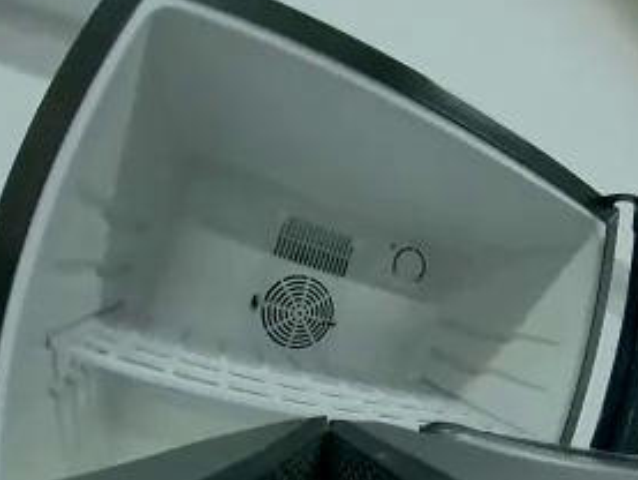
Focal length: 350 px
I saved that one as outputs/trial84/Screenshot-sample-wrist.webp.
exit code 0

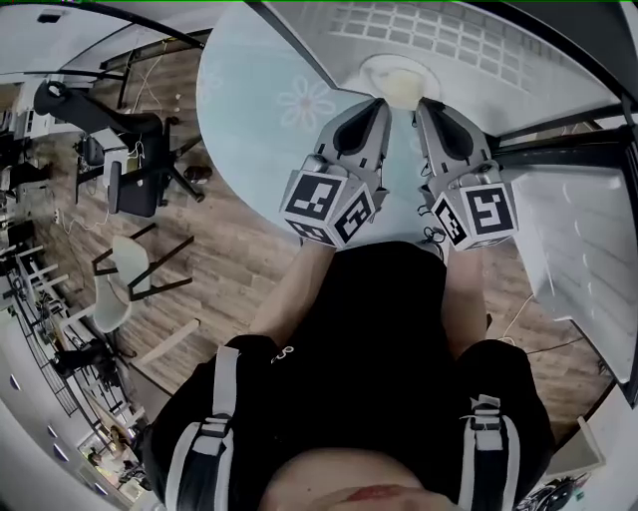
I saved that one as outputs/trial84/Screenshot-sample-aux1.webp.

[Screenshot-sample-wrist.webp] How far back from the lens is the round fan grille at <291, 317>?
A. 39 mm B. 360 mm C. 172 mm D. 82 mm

B. 360 mm

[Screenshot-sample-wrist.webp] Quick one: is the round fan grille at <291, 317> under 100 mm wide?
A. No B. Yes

B. Yes

